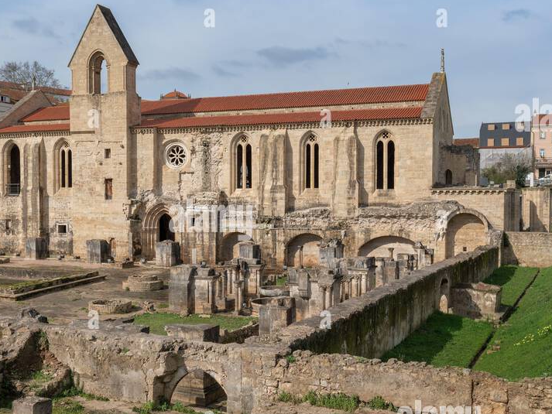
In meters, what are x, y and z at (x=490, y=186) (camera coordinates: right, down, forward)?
(12.42, -1.16, 42.65)

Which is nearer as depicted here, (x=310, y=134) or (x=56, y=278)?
(x=56, y=278)

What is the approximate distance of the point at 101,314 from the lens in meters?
26.8

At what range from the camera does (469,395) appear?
1194 cm

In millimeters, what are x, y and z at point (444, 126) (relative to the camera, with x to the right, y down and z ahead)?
(10858, -5186, 47697)

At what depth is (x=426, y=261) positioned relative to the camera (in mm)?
37528

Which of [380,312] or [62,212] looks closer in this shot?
[380,312]

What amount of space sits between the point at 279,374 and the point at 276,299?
32.4 ft

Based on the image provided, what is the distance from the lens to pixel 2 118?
53174 mm

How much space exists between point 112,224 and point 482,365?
3277 cm

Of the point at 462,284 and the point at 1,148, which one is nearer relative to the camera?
the point at 462,284

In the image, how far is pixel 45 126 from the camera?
51.3 m

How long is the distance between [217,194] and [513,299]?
808 inches

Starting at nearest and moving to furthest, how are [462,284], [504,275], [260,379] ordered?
[260,379], [462,284], [504,275]

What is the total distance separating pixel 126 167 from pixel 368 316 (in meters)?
31.7

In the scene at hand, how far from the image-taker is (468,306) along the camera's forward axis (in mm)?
28302

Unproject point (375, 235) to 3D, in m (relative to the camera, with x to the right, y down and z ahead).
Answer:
(5.77, 1.71, 42.11)

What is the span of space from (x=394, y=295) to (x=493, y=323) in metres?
7.22

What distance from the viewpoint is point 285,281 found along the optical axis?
3615 cm

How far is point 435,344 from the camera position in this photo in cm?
2220

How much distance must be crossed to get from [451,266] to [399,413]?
1823 cm

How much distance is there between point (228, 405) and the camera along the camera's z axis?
1374 centimetres

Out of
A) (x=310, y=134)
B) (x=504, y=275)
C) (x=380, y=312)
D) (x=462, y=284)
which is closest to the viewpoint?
(x=380, y=312)
